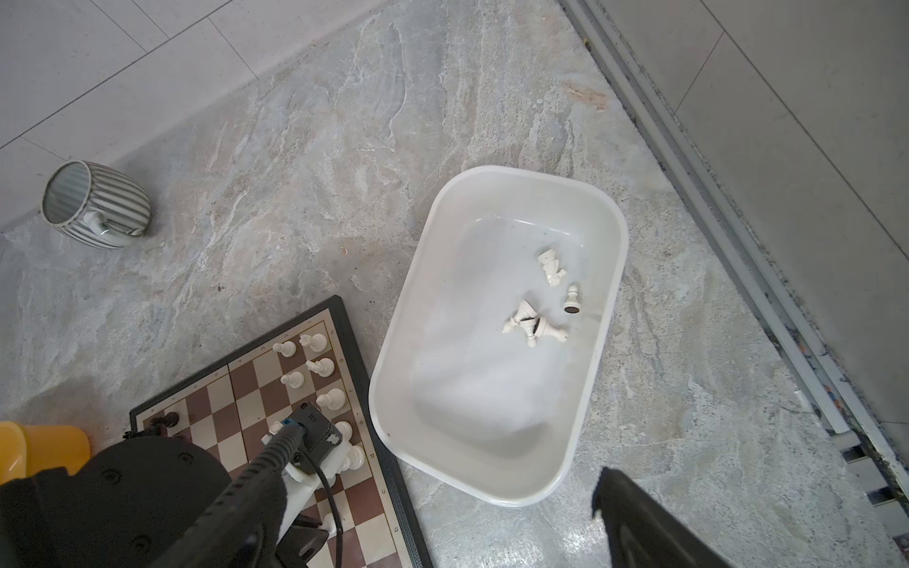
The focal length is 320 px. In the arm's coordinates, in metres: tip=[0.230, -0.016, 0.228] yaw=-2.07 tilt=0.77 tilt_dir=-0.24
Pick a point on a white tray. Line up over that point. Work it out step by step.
White tray: at (477, 403)
Spot straight below the gripper: (491, 427)
Gap right in the picture ~ -0.013 m
Gap up in the picture ~ 0.020 m
Picture right, in the arm's axes = (cos(yaw), sin(yaw)) = (cos(-2.07), sin(-2.07)) = (-0.479, -0.878)
Picture up, in the arm's axes = (-sin(yaw), cos(yaw)) = (0.878, -0.479)
Move = gap right * picture right + gap up * picture up = -0.013 * (-0.479, -0.878) + 0.020 * (0.878, -0.479) = (0.024, 0.002) m
Target = tip + move = (0.230, -0.016) + (0.024, 0.002) = (0.254, -0.014) m
Length of the move = sqrt(0.024**2 + 0.002**2) = 0.024 m
Lined up to begin with (within 0.02 m)? 0.024 >= 0.02, so no
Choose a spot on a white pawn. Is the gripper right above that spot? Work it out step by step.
White pawn: at (323, 368)
Spot straight below the gripper: (491, 427)
Gap right in the picture ~ -0.165 m
Gap up in the picture ~ 0.054 m
Picture right, in the arm's axes = (cos(yaw), sin(yaw)) = (cos(-2.07), sin(-2.07)) = (-0.479, -0.878)
Picture up, in the arm's axes = (-sin(yaw), cos(yaw)) = (0.878, -0.479)
Move = gap right * picture right + gap up * picture up = -0.165 * (-0.479, -0.878) + 0.054 * (0.878, -0.479) = (0.126, 0.119) m
Target = tip + move = (0.230, -0.016) + (0.126, 0.119) = (0.356, 0.103) m
Length of the move = sqrt(0.126**2 + 0.119**2) = 0.173 m
Lined up (within 0.02 m)? 0.173 >= 0.02, so no
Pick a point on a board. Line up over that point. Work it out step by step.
Board: at (231, 399)
Spot straight below the gripper: (491, 427)
Gap right in the picture ~ -0.282 m
Gap up in the picture ~ 0.026 m
Picture right, in the arm's axes = (cos(yaw), sin(yaw)) = (cos(-2.07), sin(-2.07)) = (-0.479, -0.878)
Picture up, in the arm's axes = (-sin(yaw), cos(yaw)) = (0.878, -0.479)
Move = gap right * picture right + gap up * picture up = -0.282 * (-0.479, -0.878) + 0.026 * (0.878, -0.479) = (0.158, 0.235) m
Target = tip + move = (0.230, -0.016) + (0.158, 0.235) = (0.388, 0.219) m
Length of the move = sqrt(0.158**2 + 0.235**2) = 0.283 m
Lined up to begin with (within 0.02 m)? 0.283 >= 0.02, so no
